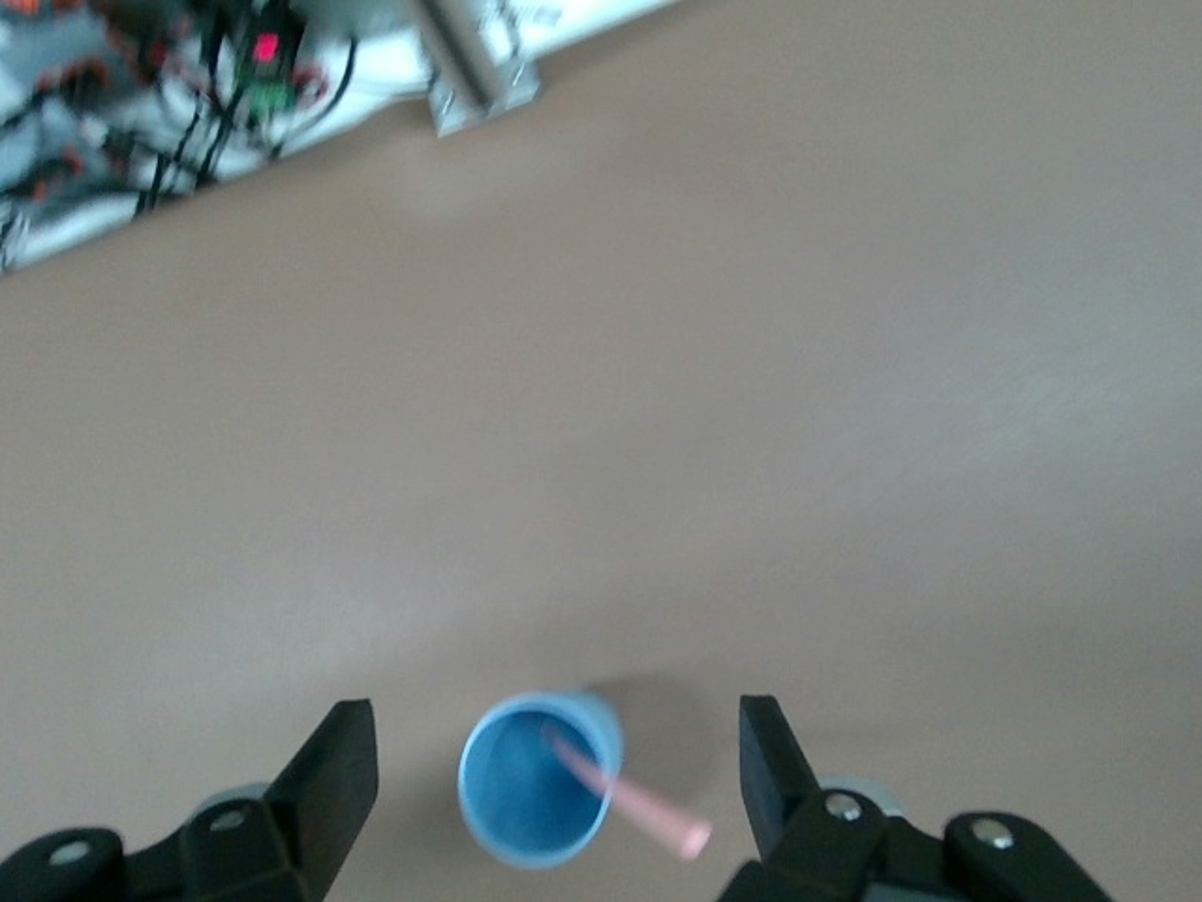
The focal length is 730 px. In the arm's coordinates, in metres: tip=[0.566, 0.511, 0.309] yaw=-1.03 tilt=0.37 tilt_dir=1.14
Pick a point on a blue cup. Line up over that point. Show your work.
Blue cup: pixel (523, 807)
Spot straight below the gripper: (690, 635)
Error right in the image ≈ -0.090 m
Error up in the image ≈ -0.090 m
Image right, in the arm's axes = (cos(yaw), sin(yaw)) = (cos(-1.03), sin(-1.03)) = (0.515, -0.857)
Image up, in the arm's axes = (-sin(yaw), cos(yaw)) = (0.857, 0.515)
Move = error right * image right + error up * image up = -0.090 * (0.515, -0.857) + (-0.090) * (0.857, 0.515) = (-0.123, 0.031) m
Target = tip + move = (0.566, 0.511) + (-0.123, 0.031) = (0.443, 0.542) m
Distance to move = sqrt((-0.123)^2 + 0.031^2) = 0.127 m
Lined up already (within 0.02 m)? 0.127 >= 0.02, so no
